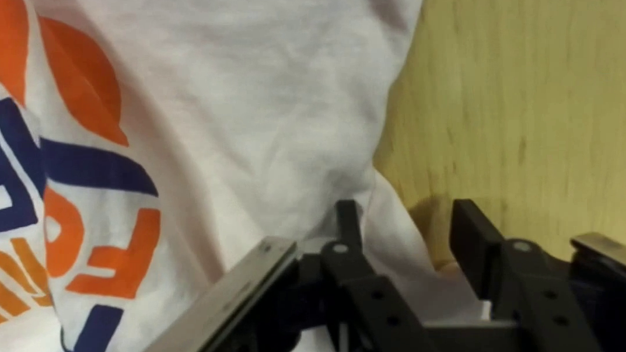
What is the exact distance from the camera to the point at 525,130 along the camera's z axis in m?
0.17

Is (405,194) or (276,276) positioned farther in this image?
(405,194)

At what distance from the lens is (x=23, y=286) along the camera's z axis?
191mm

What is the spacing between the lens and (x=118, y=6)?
0.470 ft

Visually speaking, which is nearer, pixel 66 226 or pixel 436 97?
pixel 66 226

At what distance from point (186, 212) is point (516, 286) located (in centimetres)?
11.3

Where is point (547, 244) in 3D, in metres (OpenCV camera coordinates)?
(0.109, 0.032, 0.193)

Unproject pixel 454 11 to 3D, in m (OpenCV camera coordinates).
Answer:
(0.049, -0.056, 0.146)

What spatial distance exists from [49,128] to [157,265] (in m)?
0.05

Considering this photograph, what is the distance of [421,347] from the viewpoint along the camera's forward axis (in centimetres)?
7.6

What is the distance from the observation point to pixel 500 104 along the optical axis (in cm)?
16.1

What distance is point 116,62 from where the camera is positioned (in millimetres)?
148

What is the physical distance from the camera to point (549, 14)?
0.15 meters

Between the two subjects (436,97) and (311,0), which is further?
(436,97)

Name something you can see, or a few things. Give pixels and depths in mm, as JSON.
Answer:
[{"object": "shirt", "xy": [391, 225], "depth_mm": 169}]

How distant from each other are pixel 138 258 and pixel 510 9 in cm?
15.1

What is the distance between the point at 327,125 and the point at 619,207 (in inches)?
5.39

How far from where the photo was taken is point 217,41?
14.7cm
